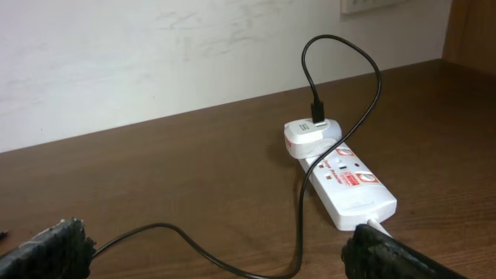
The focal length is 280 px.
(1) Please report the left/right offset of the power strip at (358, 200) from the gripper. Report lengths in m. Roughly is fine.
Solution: right: 0.14
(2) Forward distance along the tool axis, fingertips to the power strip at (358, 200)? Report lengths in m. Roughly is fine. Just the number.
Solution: 0.16
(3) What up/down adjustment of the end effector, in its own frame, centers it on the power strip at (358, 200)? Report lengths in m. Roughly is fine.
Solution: down: 0.11
